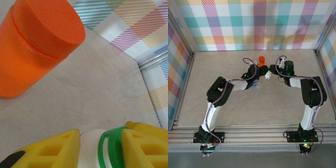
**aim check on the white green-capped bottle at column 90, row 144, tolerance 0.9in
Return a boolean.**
True

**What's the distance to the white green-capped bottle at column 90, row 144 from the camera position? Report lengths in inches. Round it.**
4in.

